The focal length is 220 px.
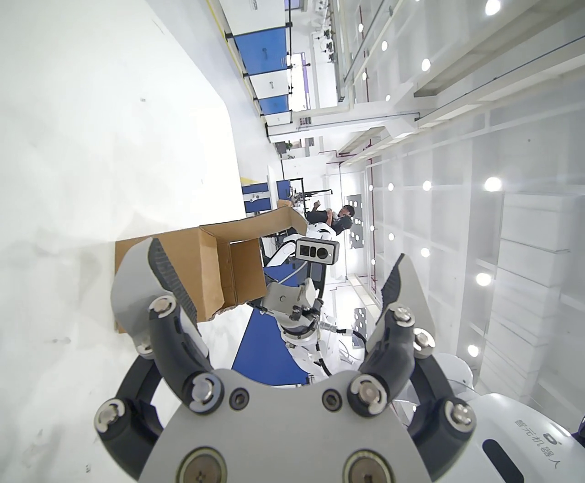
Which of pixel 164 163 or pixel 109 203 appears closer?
pixel 109 203

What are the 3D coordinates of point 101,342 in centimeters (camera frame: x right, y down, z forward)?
(-14.5, 7.5, 16.4)

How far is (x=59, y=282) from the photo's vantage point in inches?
5.44

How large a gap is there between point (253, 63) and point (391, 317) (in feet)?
18.058

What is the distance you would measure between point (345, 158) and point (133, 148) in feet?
23.909

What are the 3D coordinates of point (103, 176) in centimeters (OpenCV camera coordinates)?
(-16.0, -6.3, 18.5)

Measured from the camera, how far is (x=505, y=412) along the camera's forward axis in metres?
0.310

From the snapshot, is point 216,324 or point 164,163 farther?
point 216,324

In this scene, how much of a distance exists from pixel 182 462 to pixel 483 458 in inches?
18.09

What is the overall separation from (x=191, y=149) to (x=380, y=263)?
24.761 ft

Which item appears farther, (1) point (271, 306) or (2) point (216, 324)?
(2) point (216, 324)

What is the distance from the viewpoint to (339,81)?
18.524ft

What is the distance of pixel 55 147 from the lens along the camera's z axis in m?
0.142

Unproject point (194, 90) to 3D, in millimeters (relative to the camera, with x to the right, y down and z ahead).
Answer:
(-172, -298, 401)

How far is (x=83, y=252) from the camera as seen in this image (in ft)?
0.521

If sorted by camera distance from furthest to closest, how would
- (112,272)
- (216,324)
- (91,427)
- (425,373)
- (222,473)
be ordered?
(216,324) > (112,272) > (91,427) > (425,373) > (222,473)

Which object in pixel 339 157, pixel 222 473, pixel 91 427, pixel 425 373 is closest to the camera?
pixel 222 473

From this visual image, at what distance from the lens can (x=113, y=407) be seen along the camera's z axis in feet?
0.205

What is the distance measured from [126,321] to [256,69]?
5617mm

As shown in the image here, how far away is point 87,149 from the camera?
16.9 cm

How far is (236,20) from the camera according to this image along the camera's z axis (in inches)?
122.21

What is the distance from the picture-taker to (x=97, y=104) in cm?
18.1

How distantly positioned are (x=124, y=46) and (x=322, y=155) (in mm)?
6964
